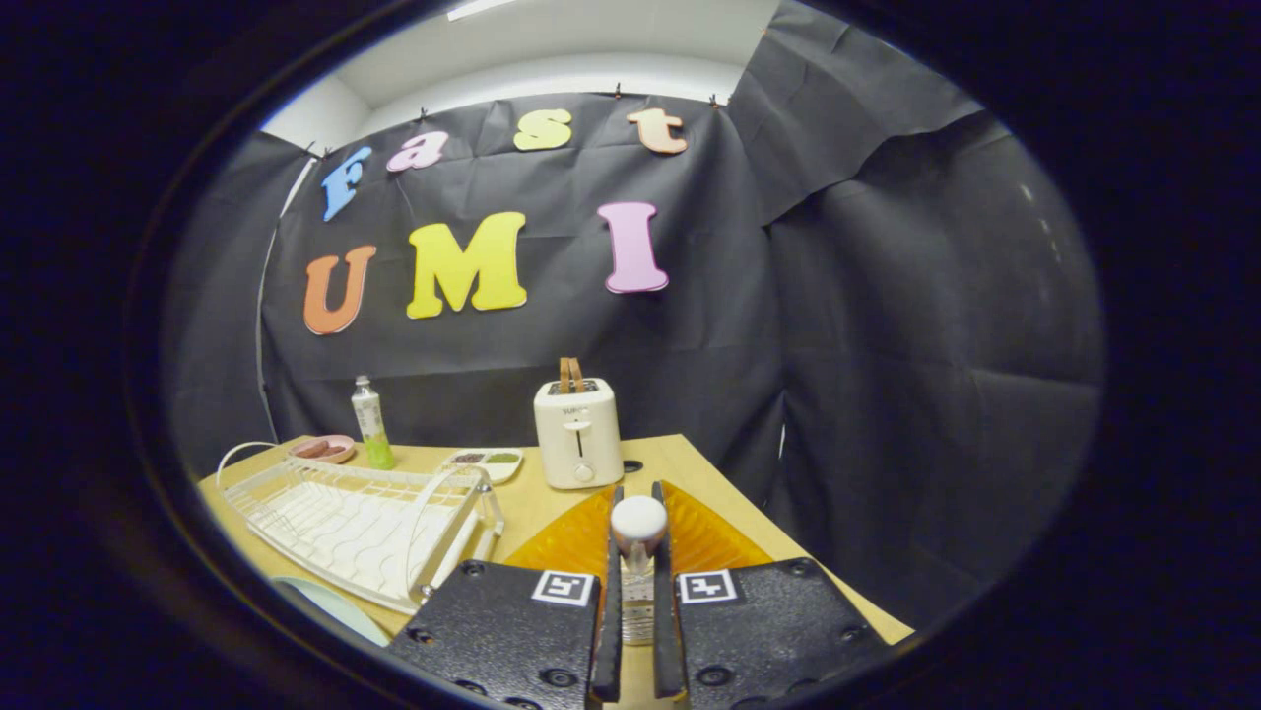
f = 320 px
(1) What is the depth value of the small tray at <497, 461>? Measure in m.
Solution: 0.537 m
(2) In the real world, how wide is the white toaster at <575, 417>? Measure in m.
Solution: 0.120 m
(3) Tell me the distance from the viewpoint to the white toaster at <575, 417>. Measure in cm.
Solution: 43.4 cm
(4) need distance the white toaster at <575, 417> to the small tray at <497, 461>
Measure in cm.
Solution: 24.8 cm
